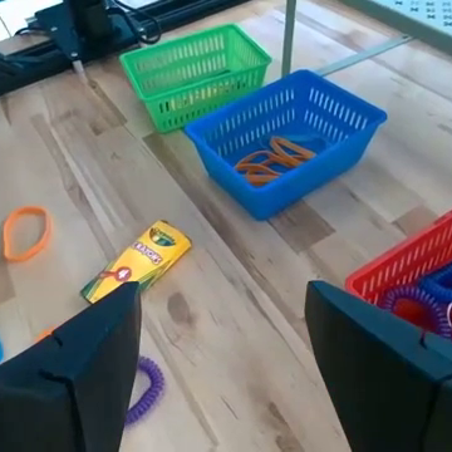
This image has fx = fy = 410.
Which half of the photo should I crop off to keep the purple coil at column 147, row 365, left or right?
Right
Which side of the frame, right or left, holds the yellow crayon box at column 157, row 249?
Left
